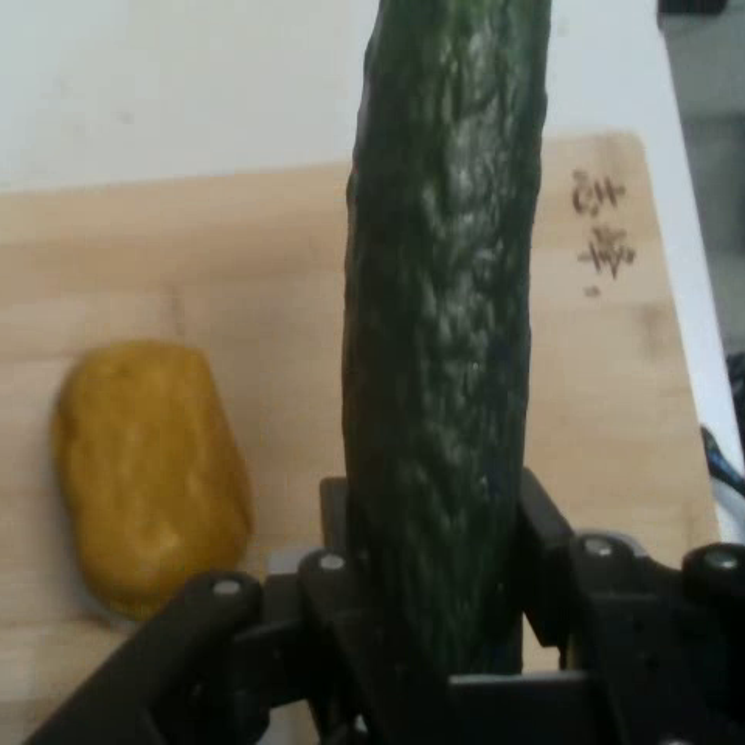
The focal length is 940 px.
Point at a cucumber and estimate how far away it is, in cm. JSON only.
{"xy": [447, 166], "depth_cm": 14.7}
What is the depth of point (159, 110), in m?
0.39
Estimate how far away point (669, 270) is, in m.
0.35
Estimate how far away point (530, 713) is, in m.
0.11
